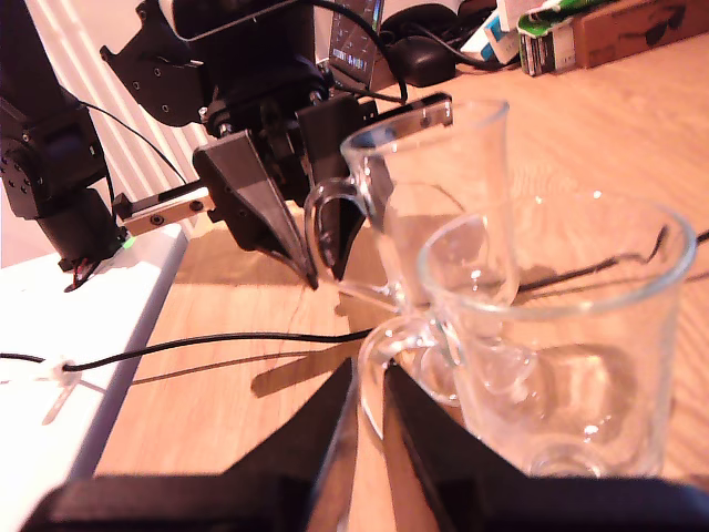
I want to know how far the spot at (305, 109) is from the camera. In inches, please. A rough figure will do. Digits only.
9

From the camera, how far is the spot at (186, 266)? In inches, please. A rough figure will do. Digits only.
18

Say the depth of the spot at (158, 87). In inches, please. A rough figure will do. Digits only.
13

How far from the camera would you say the spot at (688, 37) is? In inches, please. A rough figure will do. Digits only.
22

Tell me the distance from the viewpoint to the spot at (230, 53). In inches, please. A rough figure will do. Digits only.
10

the depth at the spot at (103, 302)? In inches, please. A rough figure will do. Digits only.
17

